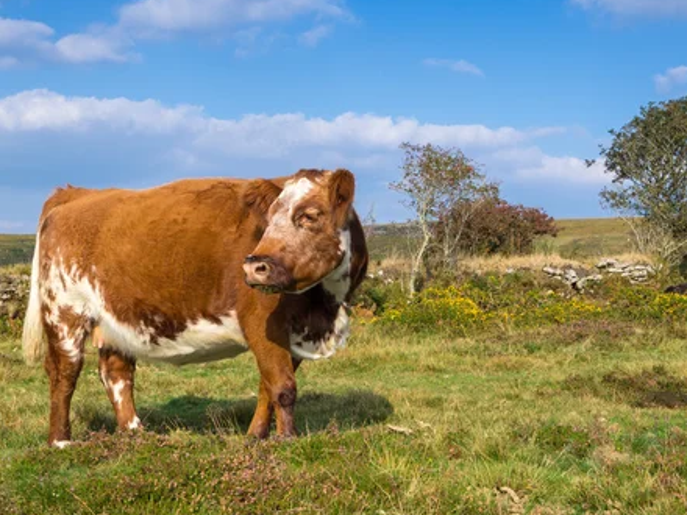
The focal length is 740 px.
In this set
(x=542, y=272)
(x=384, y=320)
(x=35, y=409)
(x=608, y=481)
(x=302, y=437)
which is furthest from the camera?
(x=542, y=272)

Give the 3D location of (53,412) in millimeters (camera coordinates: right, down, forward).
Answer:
(-2707, 1452, 6961)

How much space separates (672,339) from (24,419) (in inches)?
473

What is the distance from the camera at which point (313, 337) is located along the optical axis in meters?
6.25

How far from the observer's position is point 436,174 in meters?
24.3

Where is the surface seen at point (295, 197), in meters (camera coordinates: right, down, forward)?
(-0.36, -0.46, 5.63)

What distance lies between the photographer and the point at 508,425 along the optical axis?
725cm

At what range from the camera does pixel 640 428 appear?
740 cm

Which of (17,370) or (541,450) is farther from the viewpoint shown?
(17,370)

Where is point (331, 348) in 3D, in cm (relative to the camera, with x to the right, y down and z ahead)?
(-10, 77, 629)

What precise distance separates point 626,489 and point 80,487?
351 centimetres

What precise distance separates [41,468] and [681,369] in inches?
363

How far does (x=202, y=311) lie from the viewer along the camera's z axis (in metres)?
6.30

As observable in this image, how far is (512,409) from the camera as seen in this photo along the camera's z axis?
891 cm

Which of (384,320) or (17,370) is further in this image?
(384,320)

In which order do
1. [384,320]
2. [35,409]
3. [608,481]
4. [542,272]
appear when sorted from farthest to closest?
[542,272]
[384,320]
[35,409]
[608,481]

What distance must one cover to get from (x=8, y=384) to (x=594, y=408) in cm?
857

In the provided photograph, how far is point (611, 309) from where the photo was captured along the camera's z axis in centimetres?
1819

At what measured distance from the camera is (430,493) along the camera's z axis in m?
4.71

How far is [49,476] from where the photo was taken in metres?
5.37

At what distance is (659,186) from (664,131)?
7.19 feet

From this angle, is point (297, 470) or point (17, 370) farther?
point (17, 370)

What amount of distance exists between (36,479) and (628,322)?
47.0ft
